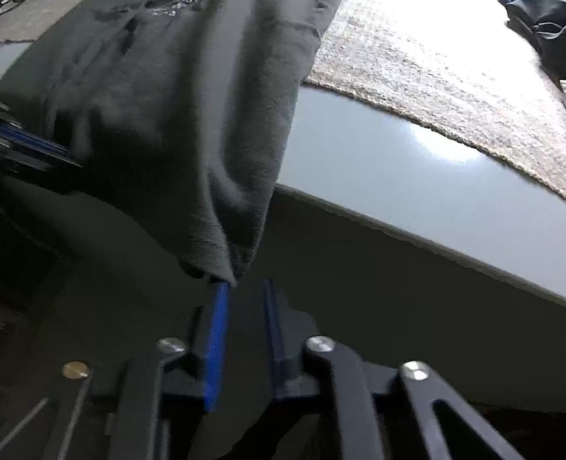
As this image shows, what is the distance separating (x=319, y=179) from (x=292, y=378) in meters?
0.082

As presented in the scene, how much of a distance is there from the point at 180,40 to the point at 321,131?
0.399ft

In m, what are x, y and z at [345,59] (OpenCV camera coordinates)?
(0.039, -0.098, 0.163)

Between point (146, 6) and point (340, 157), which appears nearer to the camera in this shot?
point (340, 157)

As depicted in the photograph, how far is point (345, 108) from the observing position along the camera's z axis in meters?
0.147

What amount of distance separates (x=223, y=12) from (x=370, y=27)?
0.106 m

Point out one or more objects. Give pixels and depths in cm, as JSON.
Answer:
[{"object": "table", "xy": [423, 188], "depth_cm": 12.3}, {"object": "coarse beige woven mat", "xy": [423, 40], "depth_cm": 17.6}]

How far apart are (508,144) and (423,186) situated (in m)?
0.063

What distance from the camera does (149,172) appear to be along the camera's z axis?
0.136 metres

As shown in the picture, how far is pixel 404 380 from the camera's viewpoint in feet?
0.223

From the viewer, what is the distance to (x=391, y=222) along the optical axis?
0.389 feet

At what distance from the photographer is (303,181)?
0.130 meters

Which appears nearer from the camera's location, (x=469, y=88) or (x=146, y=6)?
(x=469, y=88)

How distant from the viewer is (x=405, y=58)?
0.163m

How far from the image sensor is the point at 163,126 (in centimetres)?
13.9

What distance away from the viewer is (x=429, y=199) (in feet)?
0.396

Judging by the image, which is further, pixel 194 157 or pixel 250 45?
pixel 250 45

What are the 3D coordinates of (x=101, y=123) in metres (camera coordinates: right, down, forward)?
(-0.098, -0.057, 0.143)
